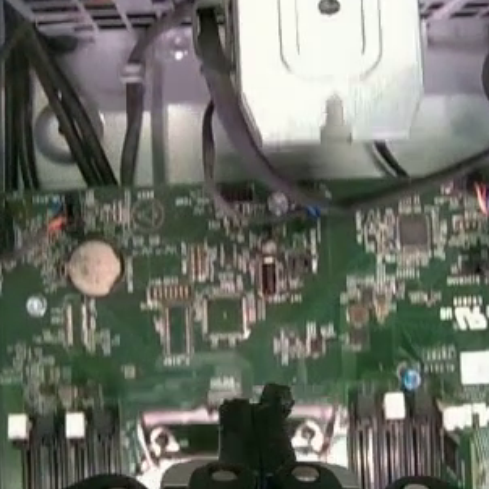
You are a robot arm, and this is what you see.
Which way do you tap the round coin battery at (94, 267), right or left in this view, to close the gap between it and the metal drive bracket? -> right
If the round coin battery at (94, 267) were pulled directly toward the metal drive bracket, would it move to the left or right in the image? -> right
